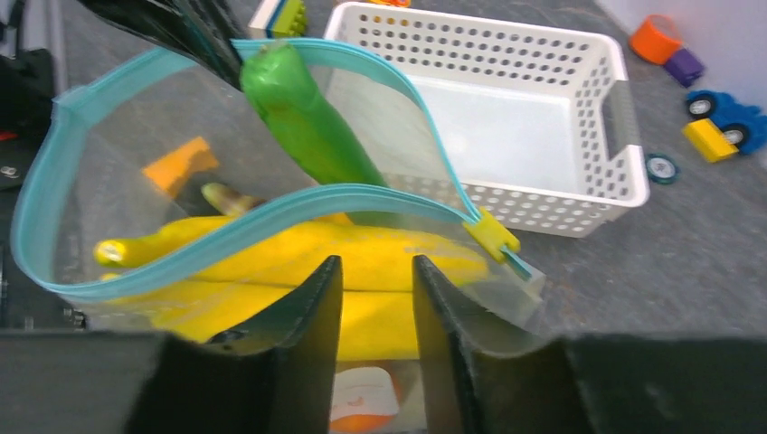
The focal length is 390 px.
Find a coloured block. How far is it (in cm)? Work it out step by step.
Location: (701, 131)
Endpoints: (692, 122), (725, 158)
Apparent size = √((725 - 692)² + (158 - 122)²) = 49 px
True size ≈ 5.2 cm
Depth = focal length · true size / apparent size = 390 · 5.2 / 49 = 41.4 cm
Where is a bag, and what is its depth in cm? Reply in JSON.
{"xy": [158, 131], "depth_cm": 42.8}
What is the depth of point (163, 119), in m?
0.435
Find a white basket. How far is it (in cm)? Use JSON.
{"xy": [517, 81], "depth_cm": 45.7}
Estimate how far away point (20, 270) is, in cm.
34.7
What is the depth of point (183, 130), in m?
0.429
